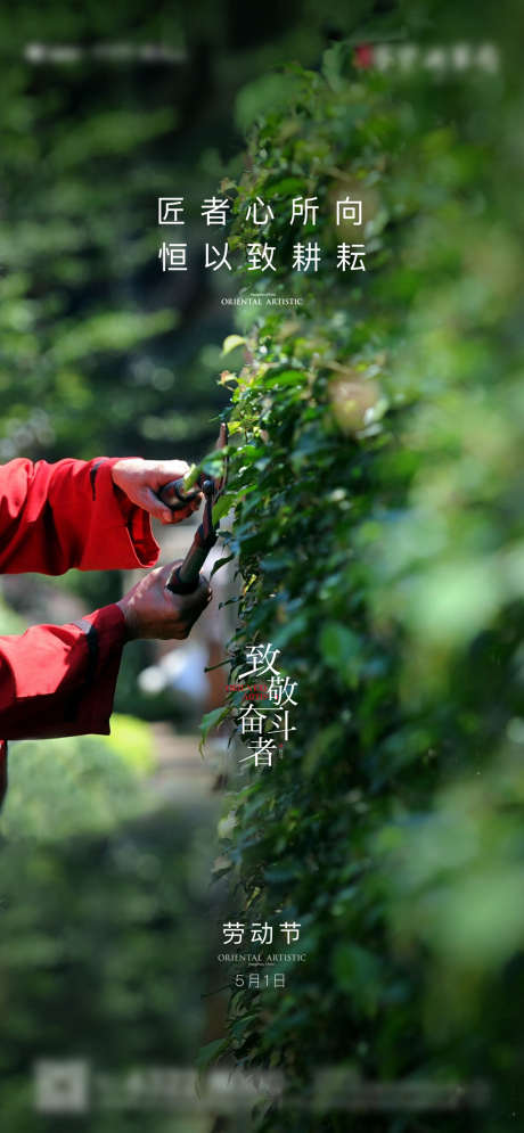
[INFO] real distance pixel (107,530) to the pruning shears at pixel (206,527): 0.29 meters
[INFO] deeper of pixel (508,301) and pixel (107,530): pixel (107,530)
[INFO] depth of the pruning shears: 2.41 meters
[INFO] lens-to-pixel (58,503) distance: 2.67 meters
